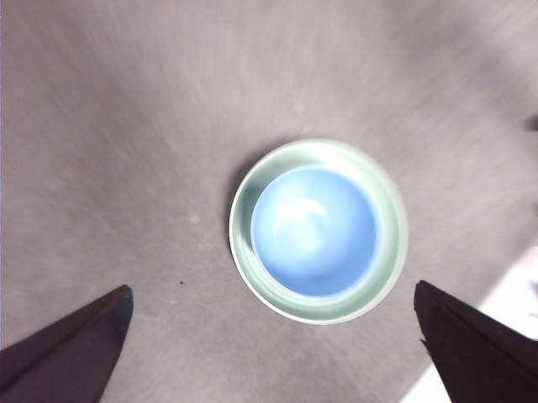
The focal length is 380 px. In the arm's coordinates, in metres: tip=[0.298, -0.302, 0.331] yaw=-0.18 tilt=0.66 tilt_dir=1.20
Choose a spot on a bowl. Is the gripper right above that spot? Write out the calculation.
Bowl: pixel (318, 220)
Where the gripper would land: (236, 308)
Offset right in the image ≈ 0.093 m
Offset up in the image ≈ 0.099 m
Image right, in the arm's axes = (cos(yaw), sin(yaw)) = (cos(-0.18), sin(-0.18)) = (0.984, -0.179)
Image up, in the arm's axes = (-sin(yaw), cos(yaw)) = (0.179, 0.984)
Move = offset right × image right + offset up × image up = 0.093 × (0.984, -0.179) + 0.099 × (0.179, 0.984) = (0.109, 0.081) m
Goal = tip + move = (0.298, -0.302) + (0.109, 0.081) = (0.407, -0.221) m
Distance to move = √(0.109² + 0.081²) = 0.136 m
Lined up (within 0.02 m)? 0.136 ≥ 0.02, so no
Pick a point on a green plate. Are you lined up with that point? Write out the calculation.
Green plate: pixel (342, 159)
Where the gripper would land: (236, 308)
Offset right in the image ≈ 0.121 m
Offset up in the image ≈ 0.170 m
Image right, in the arm's axes = (cos(yaw), sin(yaw)) = (cos(-0.18), sin(-0.18)) = (0.984, -0.179)
Image up, in the arm's axes = (-sin(yaw), cos(yaw)) = (0.179, 0.984)
Move = offset right × image right + offset up × image up = 0.121 × (0.984, -0.179) + 0.170 × (0.179, 0.984) = (0.149, 0.146) m
Goal = tip + move = (0.298, -0.302) + (0.149, 0.146) = (0.447, -0.156) m
Distance to move = √(0.149² + 0.146²) = 0.209 m
Lined up (within 0.02 m)? 0.209 ≥ 0.02, so no
